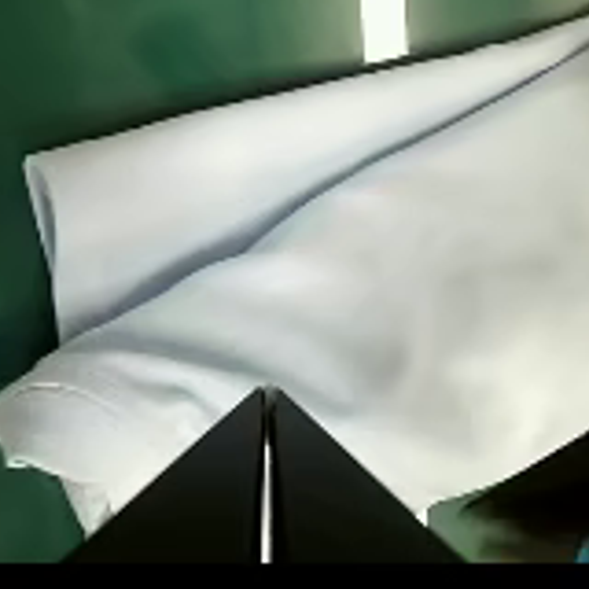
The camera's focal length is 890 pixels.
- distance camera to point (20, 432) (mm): 277
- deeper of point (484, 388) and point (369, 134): point (484, 388)
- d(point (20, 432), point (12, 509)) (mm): 36
